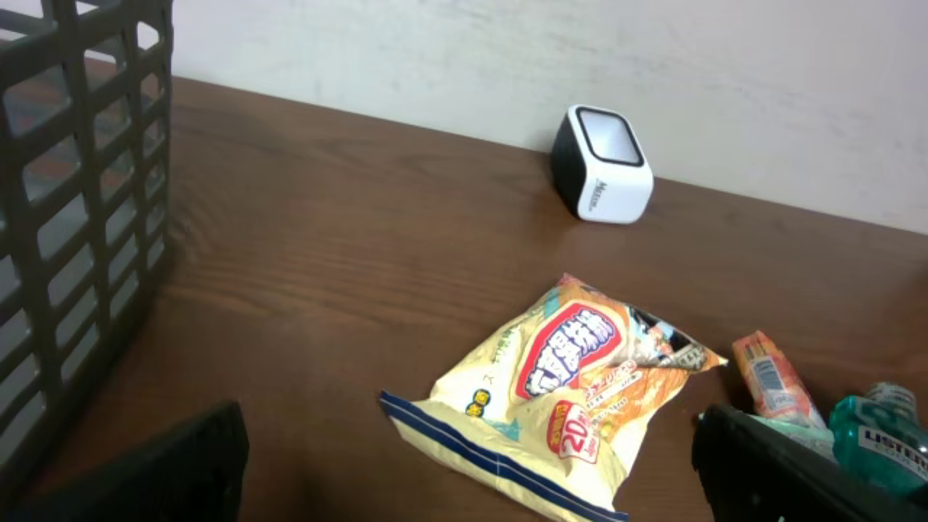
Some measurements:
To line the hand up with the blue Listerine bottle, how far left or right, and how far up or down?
28.0 cm right, then 17.3 cm down

